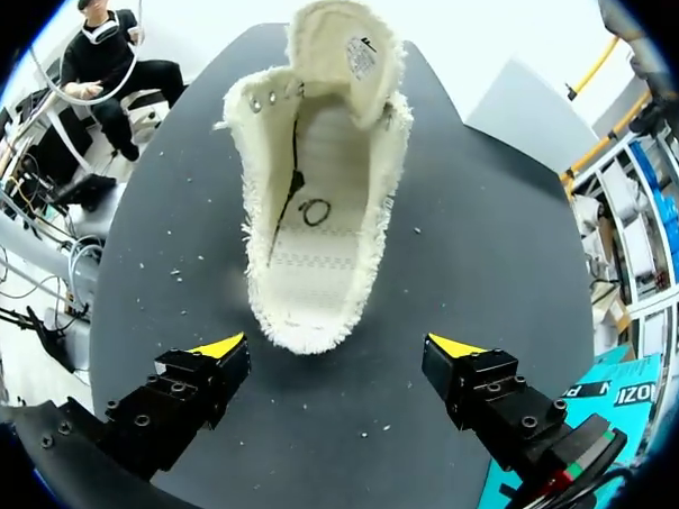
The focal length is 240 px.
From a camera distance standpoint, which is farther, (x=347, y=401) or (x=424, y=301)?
(x=424, y=301)

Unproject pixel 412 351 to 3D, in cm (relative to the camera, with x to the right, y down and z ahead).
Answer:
(5.4, 7.2, 16.0)

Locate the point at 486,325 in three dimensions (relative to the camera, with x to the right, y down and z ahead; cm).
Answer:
(13.1, 6.3, 17.7)

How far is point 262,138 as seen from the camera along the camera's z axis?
0.12m

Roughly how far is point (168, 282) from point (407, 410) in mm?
205

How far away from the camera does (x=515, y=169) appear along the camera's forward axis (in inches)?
10.55

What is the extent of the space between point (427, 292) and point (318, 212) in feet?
0.34

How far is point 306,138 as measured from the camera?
197 mm

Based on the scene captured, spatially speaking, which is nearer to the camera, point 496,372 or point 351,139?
point 496,372

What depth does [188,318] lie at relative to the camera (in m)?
0.14

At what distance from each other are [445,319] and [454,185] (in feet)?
0.46

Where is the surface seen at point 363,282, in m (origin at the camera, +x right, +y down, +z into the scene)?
(0.012, 0.014, 0.120)

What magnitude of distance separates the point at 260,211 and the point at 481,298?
0.19 metres

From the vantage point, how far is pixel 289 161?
6.69 inches

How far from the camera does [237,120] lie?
95 millimetres

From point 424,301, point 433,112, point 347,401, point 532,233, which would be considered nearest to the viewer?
point 347,401

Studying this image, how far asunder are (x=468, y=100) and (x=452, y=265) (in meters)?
0.26

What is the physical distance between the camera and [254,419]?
0.13 meters

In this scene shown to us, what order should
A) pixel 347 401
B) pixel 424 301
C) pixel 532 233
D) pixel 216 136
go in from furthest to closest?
pixel 532 233
pixel 216 136
pixel 424 301
pixel 347 401

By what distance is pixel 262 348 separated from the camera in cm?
14.5

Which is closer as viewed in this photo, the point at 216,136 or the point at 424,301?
the point at 424,301

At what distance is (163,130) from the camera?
194 millimetres

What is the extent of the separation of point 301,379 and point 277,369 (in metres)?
0.02
